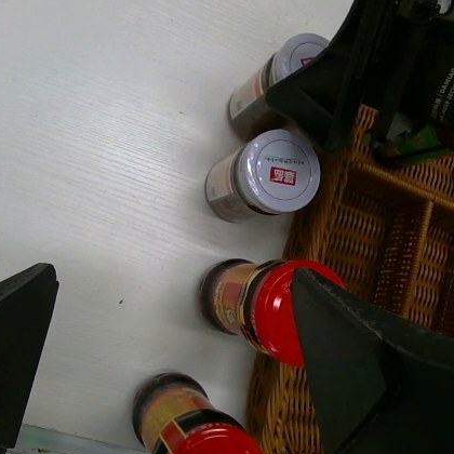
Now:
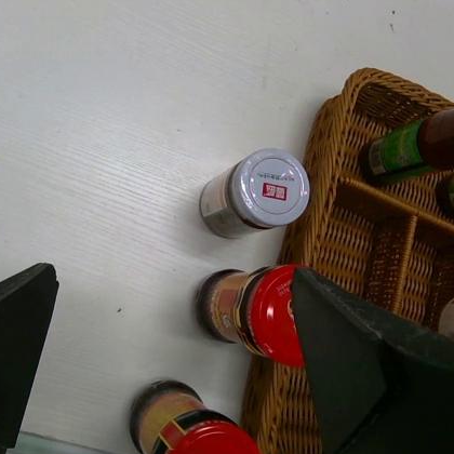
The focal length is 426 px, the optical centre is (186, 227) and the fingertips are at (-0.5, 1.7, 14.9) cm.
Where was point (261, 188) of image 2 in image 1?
[268, 172]
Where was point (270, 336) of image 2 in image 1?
[273, 335]
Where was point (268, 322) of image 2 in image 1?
[273, 319]
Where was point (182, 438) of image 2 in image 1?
[182, 441]
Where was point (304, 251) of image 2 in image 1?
[313, 240]
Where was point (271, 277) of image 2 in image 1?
[277, 273]
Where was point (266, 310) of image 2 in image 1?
[272, 304]
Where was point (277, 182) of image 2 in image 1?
[285, 165]
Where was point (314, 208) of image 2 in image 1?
[323, 196]
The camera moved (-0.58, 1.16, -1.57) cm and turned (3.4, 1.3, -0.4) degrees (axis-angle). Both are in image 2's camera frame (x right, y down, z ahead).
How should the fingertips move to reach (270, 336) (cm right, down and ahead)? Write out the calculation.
Match in image 1: (273, 335)
Lens distortion: small
Without the rotation = (273, 335) rotated by (-3.4, -1.3, 0.4) degrees = (264, 362)
Shift in y = 362 - 336 = 26 px
Pixels from centre = 362 - 227 = 135 px
Depth = (focal length · move down - pixels from centre · move ahead) / shift = (426 · 1.16 - 135 · (-1.57)) / 26 = (494.16 - (-211.95)) / 26 = 706.11 / 26 = 27.2 cm
Right of the camera = (x - centre x) · depth / focal length = (270 - 186) · 27.2 / 426 = 5.4 cm
Down from the camera = (y - centre y) · depth / focal length = (336 - 227) · 27.2 / 426 = 7.0 cm
Offset = (right, down, depth) - fingertips = (5.4, 7.0, 27.2) - (-0.5, 1.7, 14.9) = (5.9, 5.3, 12.3) cm
Between the fingers? no
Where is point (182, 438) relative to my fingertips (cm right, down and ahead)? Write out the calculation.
Match in image 1: (182, 441)
Lens distortion: small
Without the rotation = (182, 441) rotated by (-3.4, -1.3, 0.4) degrees = (170, 474)
Shift in y = 474 - 438 = 36 px
Pixels from centre = 474 - 227 = 247 px
Depth = (focal length · move down - pixels from centre · move ahead) / shift = (426 · 1.16 - 247 · (-1.57)) / 36 = (494.16 - (-387.79)) / 36 = 881.95 / 36 = 24.5 cm
Right of the camera = (x - centre x) · depth / focal length = (182 - 186) · 24.5 / 426 = -0.2 cm
Down from the camera = (y - centre y) · depth / focal length = (438 - 227) · 24.5 / 426 = 12.1 cm
Offset = (right, down, depth) - fingertips = (-0.2, 12.1, 24.5) - (-0.5, 1.7, 14.9) = (0.3, 10.4, 9.6) cm
Between the fingers? no
